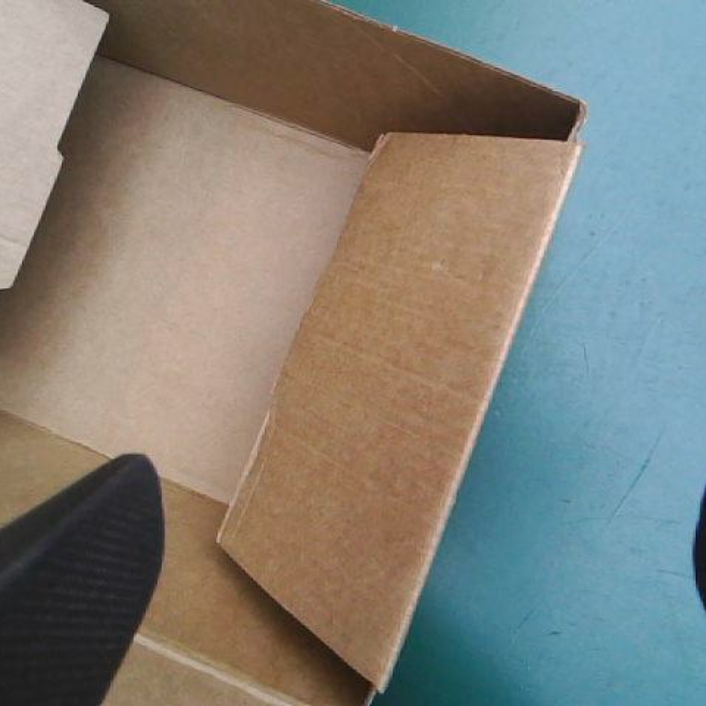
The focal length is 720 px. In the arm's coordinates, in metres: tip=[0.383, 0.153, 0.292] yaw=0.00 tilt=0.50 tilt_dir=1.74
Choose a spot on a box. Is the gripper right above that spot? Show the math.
Box: at (269, 293)
Spot straight below the gripper: (452, 475)
Offset right in the image: about -0.093 m
Offset up in the image: about 0.071 m
Image right, in the arm's axes = (cos(yaw), sin(yaw)) = (cos(0.00), sin(0.00)) = (1.000, 0.000)
Image up, in the arm's axes = (-sin(yaw), cos(yaw)) = (0.000, 1.000)
Move = offset right * image right + offset up * image up = -0.093 * (1.000, 0.000) + 0.071 * (0.000, 1.000) = (-0.093, 0.071) m
Goal = tip + move = (0.383, 0.153) + (-0.093, 0.071) = (0.290, 0.224) m
Distance to move = sqrt((-0.093)^2 + 0.071^2) = 0.117 m
Lined up (within 0.02 m)? 0.117 >= 0.02, so no
